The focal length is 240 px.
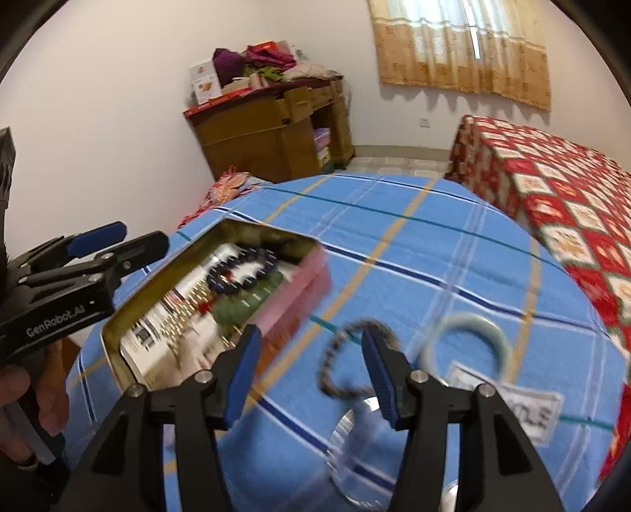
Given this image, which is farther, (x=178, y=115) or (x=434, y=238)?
(x=178, y=115)

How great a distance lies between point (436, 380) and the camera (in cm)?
7.0

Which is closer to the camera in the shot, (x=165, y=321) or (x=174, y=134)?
(x=165, y=321)

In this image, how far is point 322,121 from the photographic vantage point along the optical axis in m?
1.567

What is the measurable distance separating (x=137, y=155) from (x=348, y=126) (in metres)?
1.691

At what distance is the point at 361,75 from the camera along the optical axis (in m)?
1.483

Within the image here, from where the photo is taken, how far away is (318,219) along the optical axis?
29.0 cm

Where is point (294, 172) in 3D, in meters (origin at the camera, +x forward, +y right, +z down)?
(1.188, -0.070, -0.501)

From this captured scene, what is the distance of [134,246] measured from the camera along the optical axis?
0.114m

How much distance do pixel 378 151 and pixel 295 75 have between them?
1.114 metres

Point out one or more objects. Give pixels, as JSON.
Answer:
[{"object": "dark beaded bracelet", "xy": [328, 364]}, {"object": "pale green bangle", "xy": [469, 317]}, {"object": "white printed label", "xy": [512, 401]}, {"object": "green bead bracelet", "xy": [247, 303]}]

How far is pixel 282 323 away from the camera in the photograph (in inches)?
6.74

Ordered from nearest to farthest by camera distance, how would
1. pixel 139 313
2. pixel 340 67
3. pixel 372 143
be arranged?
pixel 139 313 < pixel 340 67 < pixel 372 143

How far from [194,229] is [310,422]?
1.046 ft

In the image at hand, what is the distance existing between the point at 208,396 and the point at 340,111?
2.032 m

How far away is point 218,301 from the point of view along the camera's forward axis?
20.3 centimetres

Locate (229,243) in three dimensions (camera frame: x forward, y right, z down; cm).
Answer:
(29.1, -9.8, -3.1)

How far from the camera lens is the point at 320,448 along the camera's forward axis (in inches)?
4.75
